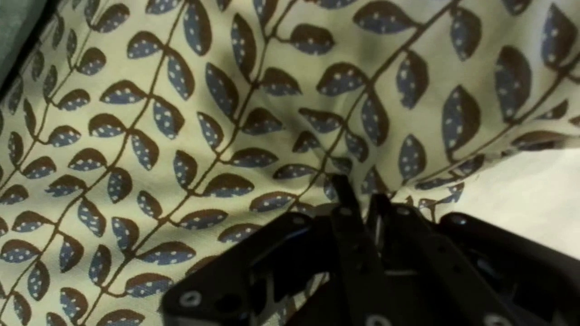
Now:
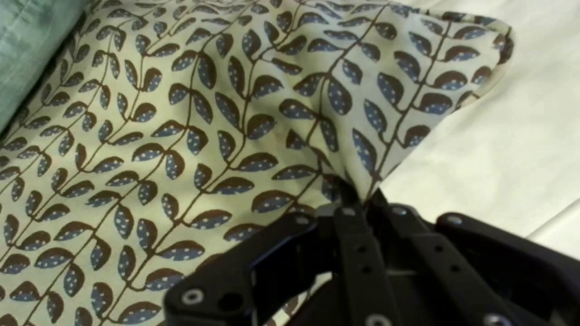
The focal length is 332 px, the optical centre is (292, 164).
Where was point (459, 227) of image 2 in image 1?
on the gripper
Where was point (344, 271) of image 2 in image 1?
on the gripper
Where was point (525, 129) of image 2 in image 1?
out of view
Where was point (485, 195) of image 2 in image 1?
out of view
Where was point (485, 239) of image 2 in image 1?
on the gripper
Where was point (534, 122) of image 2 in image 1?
out of view
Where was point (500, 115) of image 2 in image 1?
out of view
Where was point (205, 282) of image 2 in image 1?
on the gripper
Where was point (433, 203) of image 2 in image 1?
out of view
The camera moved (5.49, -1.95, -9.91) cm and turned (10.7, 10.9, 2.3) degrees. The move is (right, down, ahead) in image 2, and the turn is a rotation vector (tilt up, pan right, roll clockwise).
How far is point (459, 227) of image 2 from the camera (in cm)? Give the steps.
Same point in image 1: it moves with the camera, so can't triangulate
Depth by eye ≈ 11.5 cm
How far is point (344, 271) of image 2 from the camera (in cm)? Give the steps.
Same point in image 1: it moves with the camera, so can't triangulate
Depth by eye ≈ 8.7 cm
